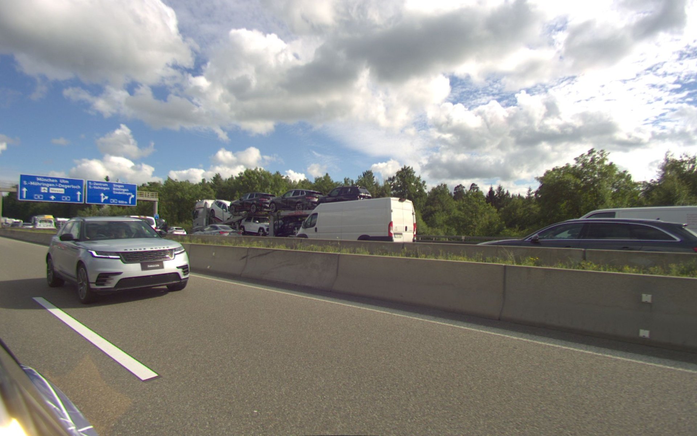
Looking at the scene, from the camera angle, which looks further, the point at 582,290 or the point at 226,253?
the point at 226,253

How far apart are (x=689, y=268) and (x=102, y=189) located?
268 feet

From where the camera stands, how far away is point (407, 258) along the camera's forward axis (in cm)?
672

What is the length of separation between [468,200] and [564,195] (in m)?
12.3

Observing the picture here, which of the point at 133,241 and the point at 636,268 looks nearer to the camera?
the point at 636,268

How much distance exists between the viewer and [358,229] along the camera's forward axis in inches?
620

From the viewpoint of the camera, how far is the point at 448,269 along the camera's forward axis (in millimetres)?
6193

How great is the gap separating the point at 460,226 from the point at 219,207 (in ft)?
85.6

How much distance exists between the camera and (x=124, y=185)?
71.9 m

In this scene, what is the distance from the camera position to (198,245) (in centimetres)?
1220

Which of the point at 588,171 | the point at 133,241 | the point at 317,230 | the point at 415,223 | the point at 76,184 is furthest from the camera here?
the point at 76,184

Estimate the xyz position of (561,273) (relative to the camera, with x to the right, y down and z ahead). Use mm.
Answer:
(3040, 764, 5050)

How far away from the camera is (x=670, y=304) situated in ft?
14.0

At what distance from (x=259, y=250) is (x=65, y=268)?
14.4ft

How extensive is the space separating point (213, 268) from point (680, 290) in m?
10.4

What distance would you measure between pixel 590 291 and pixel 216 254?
379 inches

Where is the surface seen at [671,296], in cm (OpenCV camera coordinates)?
(389, 91, 429)

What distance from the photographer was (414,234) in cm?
1592

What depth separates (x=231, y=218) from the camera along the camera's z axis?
30.0 metres

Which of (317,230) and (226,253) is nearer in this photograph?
(226,253)

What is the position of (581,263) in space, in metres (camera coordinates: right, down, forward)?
(3.88, 0.73, 5.91)

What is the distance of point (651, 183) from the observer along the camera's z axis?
28637 mm

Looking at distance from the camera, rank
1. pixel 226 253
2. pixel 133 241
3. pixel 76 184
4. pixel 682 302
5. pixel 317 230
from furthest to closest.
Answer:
pixel 76 184 → pixel 317 230 → pixel 226 253 → pixel 133 241 → pixel 682 302
